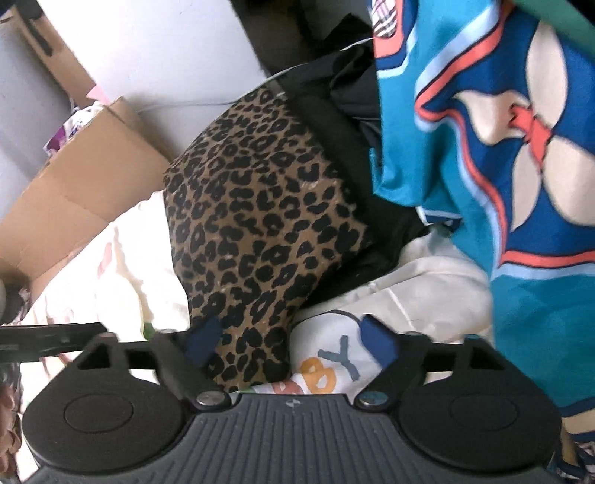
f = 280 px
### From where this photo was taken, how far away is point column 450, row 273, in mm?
231 mm

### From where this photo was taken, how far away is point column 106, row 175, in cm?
37.9 cm

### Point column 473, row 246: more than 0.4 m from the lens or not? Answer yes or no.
No

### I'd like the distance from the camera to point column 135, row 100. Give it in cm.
33.3 cm

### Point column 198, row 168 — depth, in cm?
32.8 cm

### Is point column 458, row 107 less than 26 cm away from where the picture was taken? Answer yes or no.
Yes

